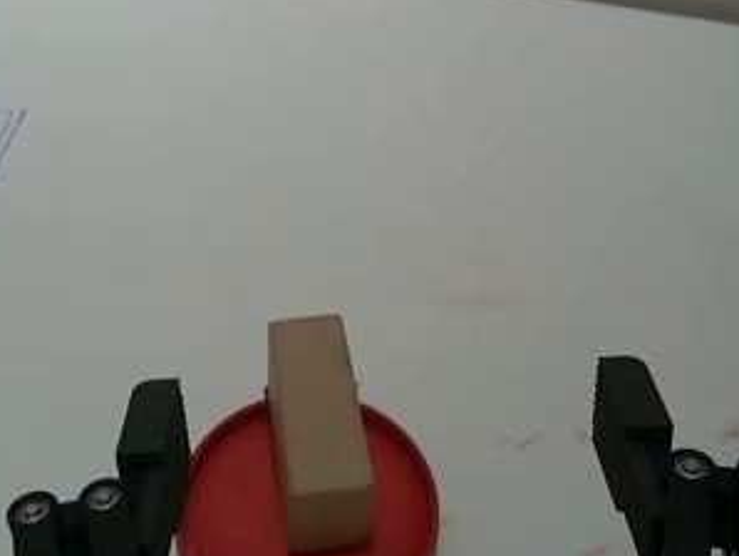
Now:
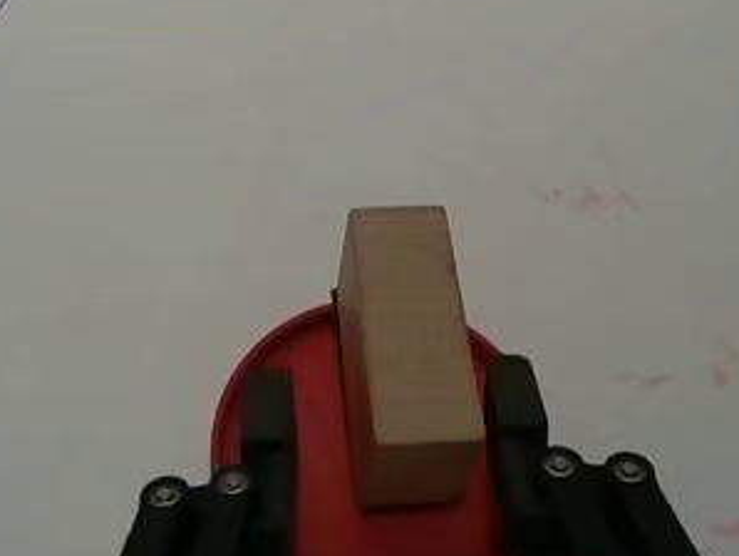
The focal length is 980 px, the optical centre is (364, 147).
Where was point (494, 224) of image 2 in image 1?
[398, 326]
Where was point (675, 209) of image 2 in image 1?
[545, 302]
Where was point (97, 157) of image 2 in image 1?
[74, 297]
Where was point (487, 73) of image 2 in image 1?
[390, 202]
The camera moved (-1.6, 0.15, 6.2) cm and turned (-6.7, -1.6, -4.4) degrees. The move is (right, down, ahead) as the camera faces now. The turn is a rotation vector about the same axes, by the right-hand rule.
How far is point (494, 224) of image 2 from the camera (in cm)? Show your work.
In image 1: (398, 326)
Lens distortion: small
Corrected for the turn = (398, 326) rotated by (6.7, 1.6, 4.4) degrees = (415, 213)
Shift in x = 415 - 494 = -79 px
Pixels from centre = 415 - 364 = 51 px
Depth = (focal length × move right - pixels from centre × move ahead) / shift = (980 × (-1.6) - 51 × 6.2) / (-79) = (-1568 - 316.2) / (-79) = -1884.2 / (-79) = 23.9 cm
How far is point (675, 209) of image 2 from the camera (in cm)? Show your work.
In image 1: (545, 302)
Lens distortion: small
Corrected for the turn = (545, 302) rotated by (6.7, 1.6, 4.4) degrees = (563, 201)
Shift in x = 563 - 675 = -112 px
Pixels from centre = 563 - 364 = 199 px
Depth = (focal length × move right - pixels from centre × move ahead) / shift = (980 × (-1.6) - 199 × 6.2) / (-112) = (-1568 - 1233.8) / (-112) = -2801.8 / (-112) = 25.0 cm
